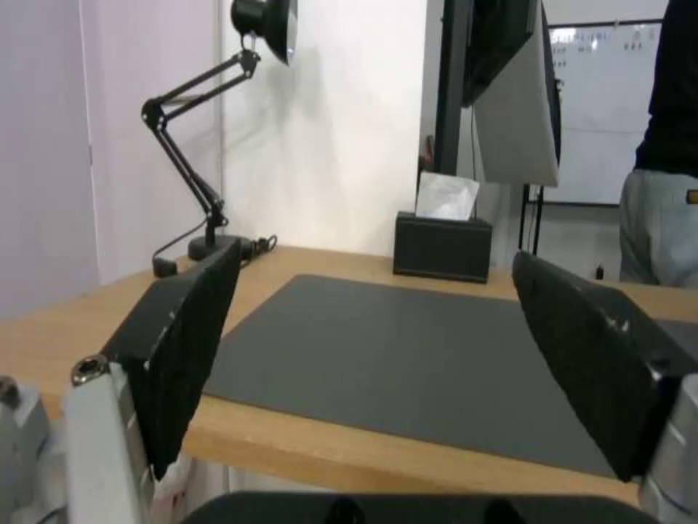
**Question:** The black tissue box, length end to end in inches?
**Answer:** Physically, the black tissue box is about 7.4 inches in length.

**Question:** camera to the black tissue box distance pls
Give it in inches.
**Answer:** The camera depth at the black tissue box is 28.6 inches.

